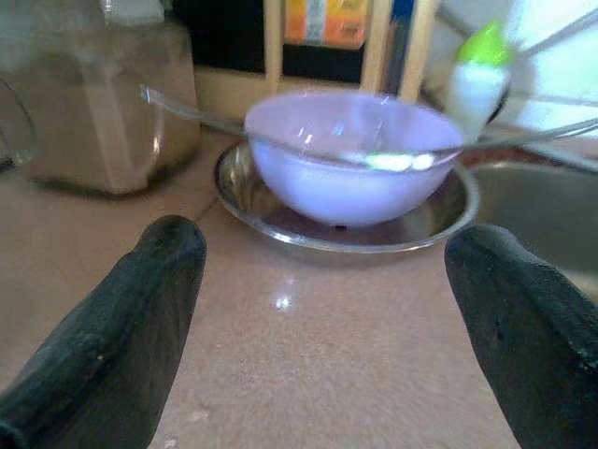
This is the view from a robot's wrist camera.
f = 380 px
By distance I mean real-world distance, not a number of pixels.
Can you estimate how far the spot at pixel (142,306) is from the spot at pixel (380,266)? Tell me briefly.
Straight line: 19.2 centimetres.

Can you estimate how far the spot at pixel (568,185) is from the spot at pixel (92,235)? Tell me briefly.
Straight line: 44.8 centimetres.

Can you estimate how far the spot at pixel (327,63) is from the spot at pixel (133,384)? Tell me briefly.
Straight line: 31.0 centimetres.

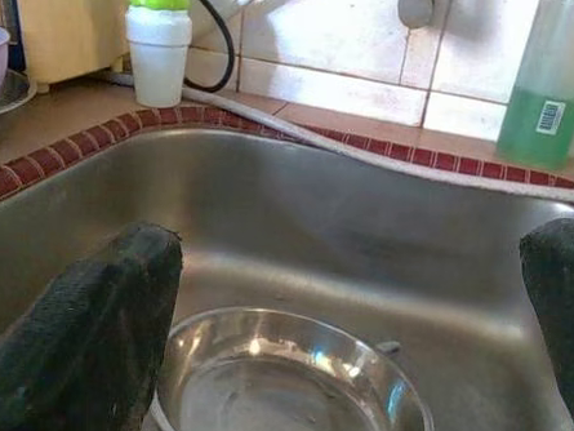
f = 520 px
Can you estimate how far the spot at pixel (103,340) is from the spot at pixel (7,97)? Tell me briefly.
Straight line: 36.4 centimetres.

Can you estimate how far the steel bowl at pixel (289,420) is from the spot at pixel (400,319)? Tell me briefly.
Straight line: 17.7 centimetres.

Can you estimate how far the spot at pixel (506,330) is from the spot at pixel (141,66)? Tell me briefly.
Straight line: 38.6 centimetres.

